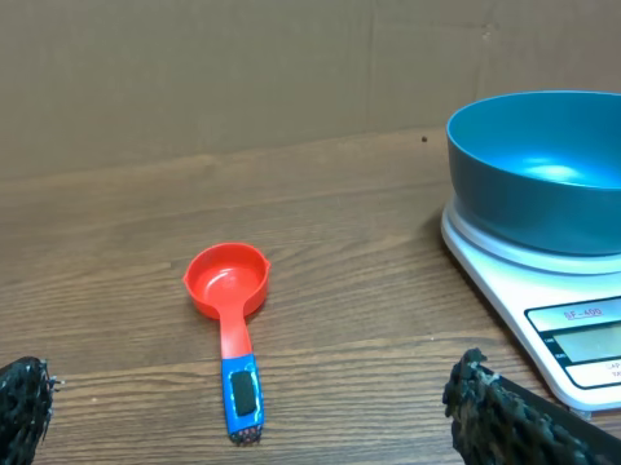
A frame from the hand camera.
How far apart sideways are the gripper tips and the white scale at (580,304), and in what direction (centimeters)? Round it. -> Just about 21 centimeters to the right.
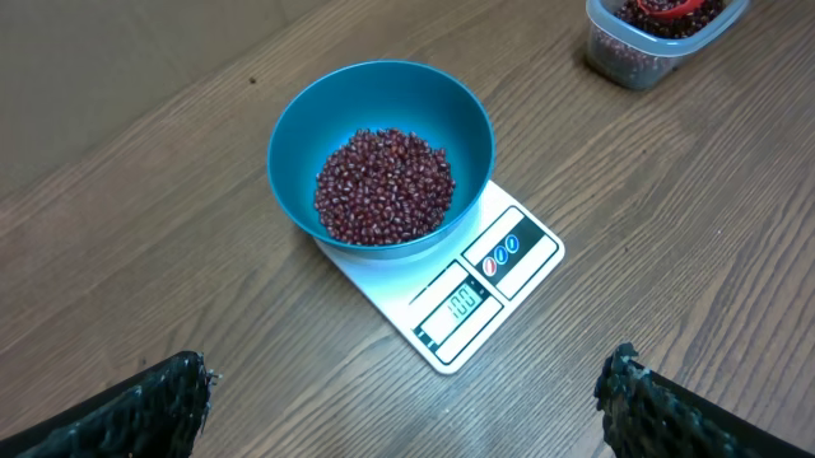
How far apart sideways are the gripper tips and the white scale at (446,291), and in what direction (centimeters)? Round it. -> Just about 3 centimeters to the right.
